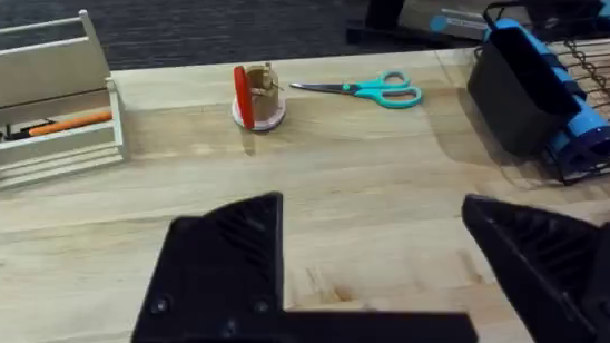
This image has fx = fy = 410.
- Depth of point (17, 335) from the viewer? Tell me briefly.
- Looking through the camera, point (17, 335) is about 43.2 cm away.
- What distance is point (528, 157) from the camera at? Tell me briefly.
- The z-distance from the camera to point (528, 157) is 61.7 cm.
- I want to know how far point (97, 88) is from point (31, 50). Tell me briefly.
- Measured in 3D, the distance from point (97, 88) to point (31, 50) is 9.3 cm.
